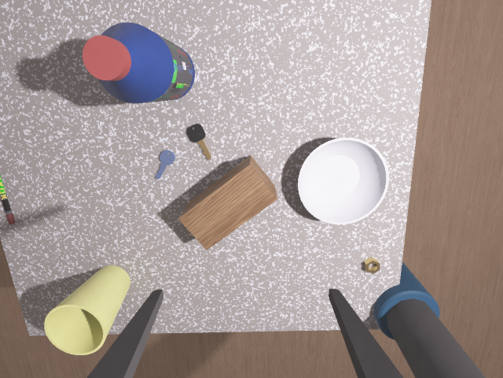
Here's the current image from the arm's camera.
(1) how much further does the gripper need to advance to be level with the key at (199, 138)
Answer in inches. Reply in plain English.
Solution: Looking down the gripper's axis, the fingertips are behind the key at (199, 138) by 12.0 inches.
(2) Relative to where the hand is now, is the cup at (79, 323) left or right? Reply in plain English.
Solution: Relative to the gripper, the cup at (79, 323) is on the left.
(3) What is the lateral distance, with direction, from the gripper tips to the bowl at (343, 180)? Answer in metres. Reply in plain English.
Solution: For the fingers to line up with the bowl at (343, 180), the hand should shift 0.128 metres to the right.
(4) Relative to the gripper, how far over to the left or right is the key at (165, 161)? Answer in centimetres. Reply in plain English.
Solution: Centering the tool tip on the key at (165, 161) calls for a sideways translation of 11.0 centimetres to the left.
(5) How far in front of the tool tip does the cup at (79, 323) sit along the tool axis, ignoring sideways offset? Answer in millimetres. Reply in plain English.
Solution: Only counting the approach direction, the cup at (79, 323) is forward of the fingertip plane by 242 millimetres.
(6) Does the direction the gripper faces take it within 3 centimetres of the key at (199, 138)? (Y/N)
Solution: N
